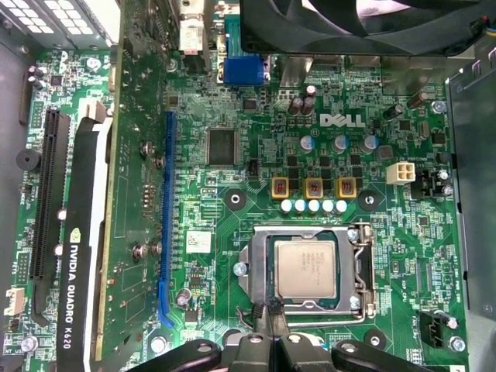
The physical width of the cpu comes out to thirty-one millimetres.
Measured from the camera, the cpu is one hundred sixty-two millimetres away.
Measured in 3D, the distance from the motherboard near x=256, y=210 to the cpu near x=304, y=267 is forty millimetres.
